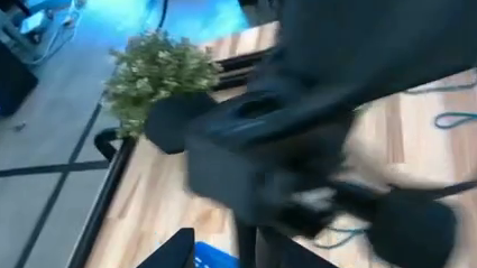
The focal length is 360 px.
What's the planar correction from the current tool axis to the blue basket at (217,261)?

The gripper should go 0.7 inches right and 8.3 inches down.

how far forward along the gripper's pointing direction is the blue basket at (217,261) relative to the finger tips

12.6 inches in the pointing direction.

